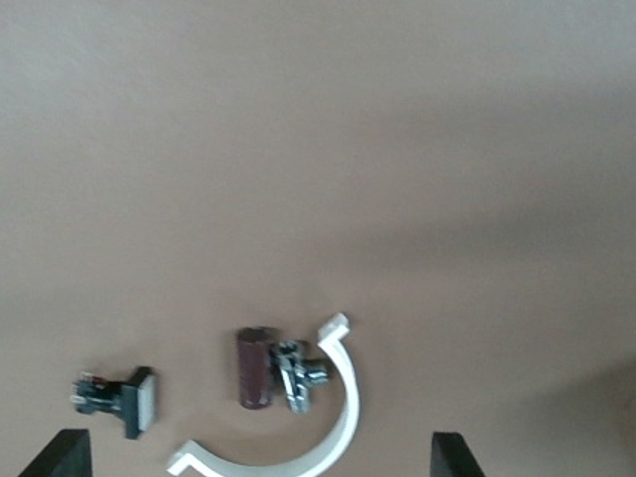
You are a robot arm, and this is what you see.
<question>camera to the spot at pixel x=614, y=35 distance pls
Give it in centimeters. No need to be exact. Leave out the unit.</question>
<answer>43</answer>
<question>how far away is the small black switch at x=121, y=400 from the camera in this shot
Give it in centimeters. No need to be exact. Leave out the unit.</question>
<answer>45</answer>
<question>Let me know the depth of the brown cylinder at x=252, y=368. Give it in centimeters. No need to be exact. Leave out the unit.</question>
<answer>45</answer>
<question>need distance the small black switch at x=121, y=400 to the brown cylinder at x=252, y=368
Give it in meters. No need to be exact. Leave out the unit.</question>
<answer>0.11</answer>
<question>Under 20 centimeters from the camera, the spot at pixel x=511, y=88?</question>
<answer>No.</answer>
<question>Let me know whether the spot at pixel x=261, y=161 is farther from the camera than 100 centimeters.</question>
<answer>No.</answer>
